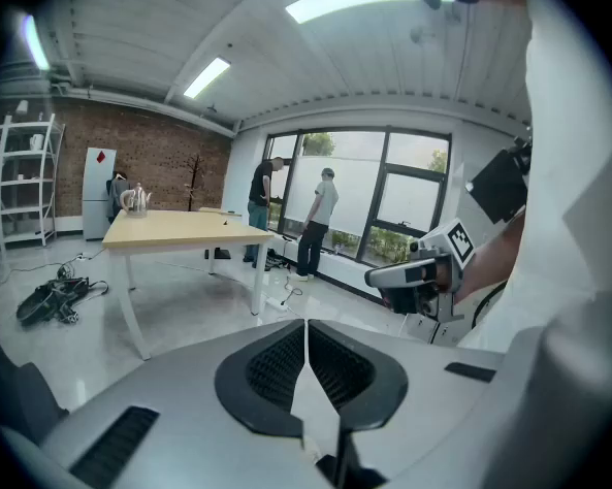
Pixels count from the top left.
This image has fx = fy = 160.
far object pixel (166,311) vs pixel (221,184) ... pixel (221,184)
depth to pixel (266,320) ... 105 centimeters
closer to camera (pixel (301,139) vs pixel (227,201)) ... pixel (301,139)
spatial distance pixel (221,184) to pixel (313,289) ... 303 centimeters
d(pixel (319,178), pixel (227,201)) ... 205 centimeters
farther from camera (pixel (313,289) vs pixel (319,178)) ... pixel (319,178)
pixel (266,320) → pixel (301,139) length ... 274 centimeters
